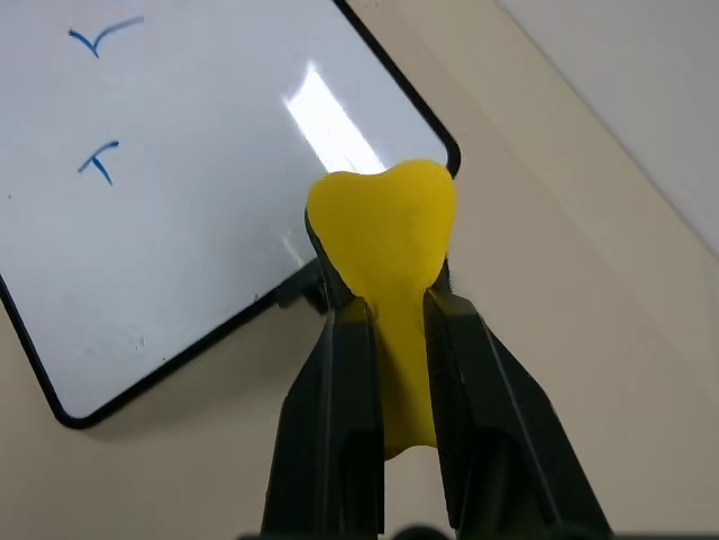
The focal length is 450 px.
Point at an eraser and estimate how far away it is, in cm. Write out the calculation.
Position in the image: (388, 236)
Edges: (377, 173), (419, 443)
Apparent size = √((419 − 377)² + (443 − 173)²) = 273 px
Actual size ≈ 6.1 cm
Distance = focal length × actual size ÷ apparent size = 450 × 6.1 ÷ 273 = 10.1 cm
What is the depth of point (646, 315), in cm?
23.1
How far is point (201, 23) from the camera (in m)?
0.207
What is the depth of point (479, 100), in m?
0.244
